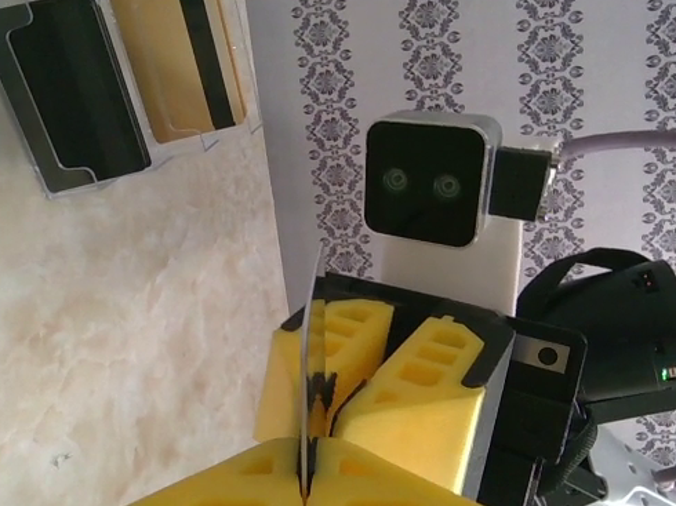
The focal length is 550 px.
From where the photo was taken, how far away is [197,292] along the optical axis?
45.9 centimetres

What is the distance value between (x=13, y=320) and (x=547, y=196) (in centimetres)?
24.7

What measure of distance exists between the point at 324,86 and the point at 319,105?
2.5 centimetres

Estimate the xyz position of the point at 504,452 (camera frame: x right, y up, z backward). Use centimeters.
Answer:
(5.5, -6.6, -18.0)

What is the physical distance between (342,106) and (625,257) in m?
0.50

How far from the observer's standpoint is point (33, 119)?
0.27 metres

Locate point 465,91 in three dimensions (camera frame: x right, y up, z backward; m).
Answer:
(0.154, 0.196, -0.676)

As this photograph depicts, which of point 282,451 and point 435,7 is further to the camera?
point 435,7

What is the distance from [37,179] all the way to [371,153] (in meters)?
0.20

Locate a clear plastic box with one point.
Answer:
(48, 182)

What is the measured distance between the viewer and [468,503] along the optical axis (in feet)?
0.23

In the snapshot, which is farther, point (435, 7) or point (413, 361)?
point (435, 7)

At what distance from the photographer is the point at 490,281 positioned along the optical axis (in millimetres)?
199

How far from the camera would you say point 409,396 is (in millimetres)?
128

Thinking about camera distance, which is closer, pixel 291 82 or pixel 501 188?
pixel 501 188

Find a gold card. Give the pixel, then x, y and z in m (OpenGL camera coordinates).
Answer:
(174, 48), at (-0.090, 0.113, -0.296)

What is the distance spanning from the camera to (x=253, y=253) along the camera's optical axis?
0.60 meters

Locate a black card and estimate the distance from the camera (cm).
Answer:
(76,87), 26.6 cm

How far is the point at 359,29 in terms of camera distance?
68.2 centimetres

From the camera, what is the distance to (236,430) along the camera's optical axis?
51.9 centimetres
